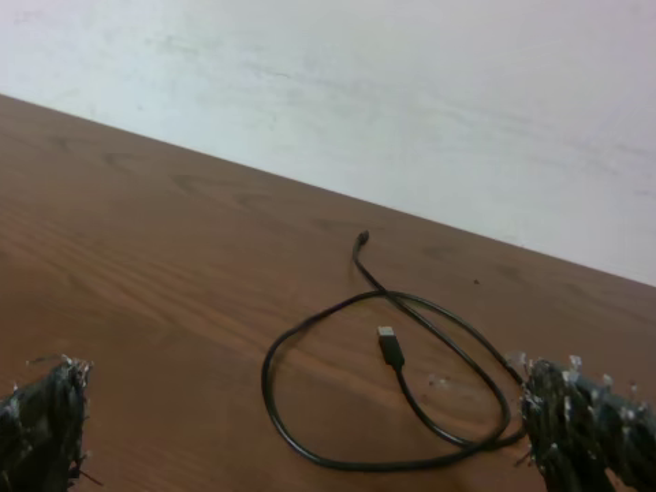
If I'm looking through this camera, how far away is the point at (250, 448)? Answer: Depth: 26.5 cm.
If I'm looking through this camera, how far away is the point at (219, 291)? Answer: Depth: 38.6 cm.
If I'm looking through this camera, how far away is the point at (513, 293)? Answer: Depth: 49.0 cm.
If I'm looking through this camera, how far away is the point at (582, 94)? Answer: Depth: 51.2 cm.
If I'm looking through this camera, how far away is the point at (608, 353)? Answer: Depth: 43.3 cm.
If I'm looking through this camera, how far away is the point at (589, 223)? Answer: Depth: 56.7 cm.
How far is it from the point at (513, 293) over to the point at (608, 353)? Answer: Roughly 9.9 cm in a straight line.
